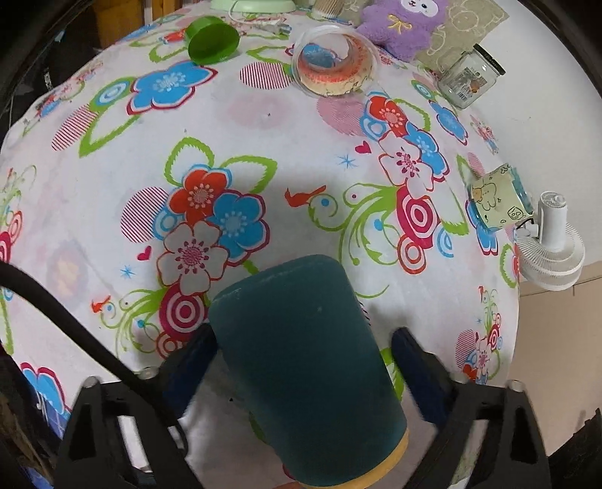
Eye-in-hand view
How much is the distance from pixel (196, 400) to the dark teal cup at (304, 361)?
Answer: Approximately 0.079 m.
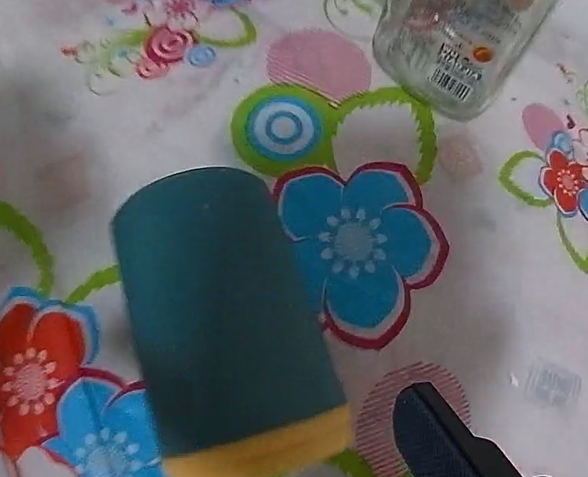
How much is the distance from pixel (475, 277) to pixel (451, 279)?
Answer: Approximately 0.014 m.
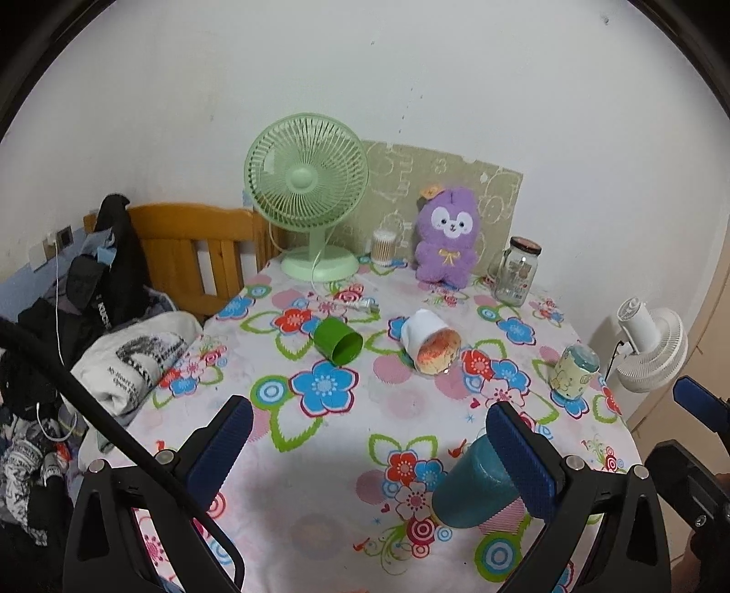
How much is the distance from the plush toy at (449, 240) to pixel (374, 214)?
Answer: Approximately 0.198 m.
